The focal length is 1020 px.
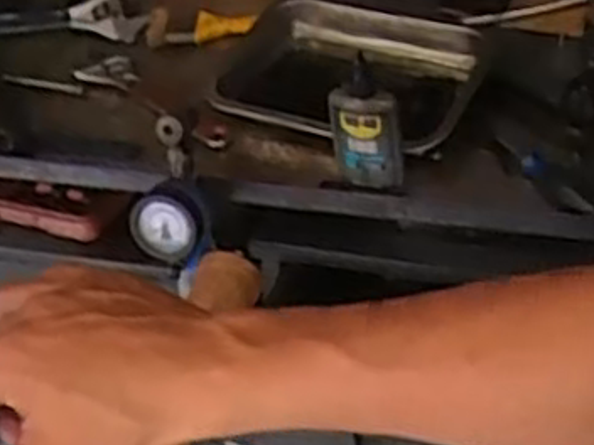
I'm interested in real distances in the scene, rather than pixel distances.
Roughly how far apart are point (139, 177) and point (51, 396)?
513 millimetres

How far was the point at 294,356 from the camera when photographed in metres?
0.451

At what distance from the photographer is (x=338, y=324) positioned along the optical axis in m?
0.462

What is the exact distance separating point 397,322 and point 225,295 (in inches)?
4.55

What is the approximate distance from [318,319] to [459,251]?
515 mm

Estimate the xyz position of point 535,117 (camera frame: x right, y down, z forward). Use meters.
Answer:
(0.221, -0.097, 0.926)

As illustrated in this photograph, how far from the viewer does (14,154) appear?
98.2 cm

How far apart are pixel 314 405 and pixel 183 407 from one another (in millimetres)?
56

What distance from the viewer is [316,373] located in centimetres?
45.1

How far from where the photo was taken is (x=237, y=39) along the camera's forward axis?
1.114m

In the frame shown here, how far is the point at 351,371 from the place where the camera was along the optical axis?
1.479ft

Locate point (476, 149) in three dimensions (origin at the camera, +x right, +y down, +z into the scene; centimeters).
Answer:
(16.5, -6.7, 92.1)

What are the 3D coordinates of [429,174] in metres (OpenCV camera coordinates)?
(0.118, -0.043, 0.897)

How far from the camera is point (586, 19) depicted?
102.9 cm

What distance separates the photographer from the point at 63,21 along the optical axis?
3.835ft

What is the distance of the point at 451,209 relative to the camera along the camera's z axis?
86.2cm

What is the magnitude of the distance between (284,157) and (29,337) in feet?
1.752
